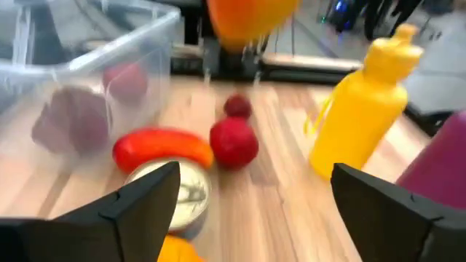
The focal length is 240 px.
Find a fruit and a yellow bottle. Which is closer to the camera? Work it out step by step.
Fruit: pixel (234, 139), depth ≈ 29.8 cm
Yellow bottle: pixel (366, 102), depth ≈ 25.4 cm
Compare the depths: 25.4 < 29.8
Closer to the camera: yellow bottle
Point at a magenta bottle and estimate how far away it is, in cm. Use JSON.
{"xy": [432, 177], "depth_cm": 26.1}
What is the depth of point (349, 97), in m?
0.26
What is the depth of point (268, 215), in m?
0.28
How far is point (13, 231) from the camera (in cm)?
3.5
